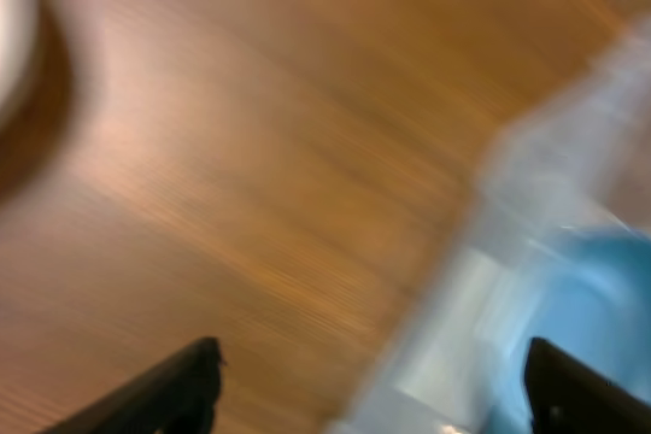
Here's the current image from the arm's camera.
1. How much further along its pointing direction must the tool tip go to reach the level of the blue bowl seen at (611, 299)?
The approach-axis offset between the TCP and the blue bowl seen at (611, 299) is 20.4 cm.
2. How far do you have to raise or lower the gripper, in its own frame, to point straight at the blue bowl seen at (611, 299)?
The TCP, moving up or down in the gripper's own frame to center on the blue bowl seen at (611, 299), needs to go 14.2 cm down.
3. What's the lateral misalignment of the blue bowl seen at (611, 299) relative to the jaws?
The arm's lateral step to align the jaws with the blue bowl seen at (611, 299) is 20.6 cm right.
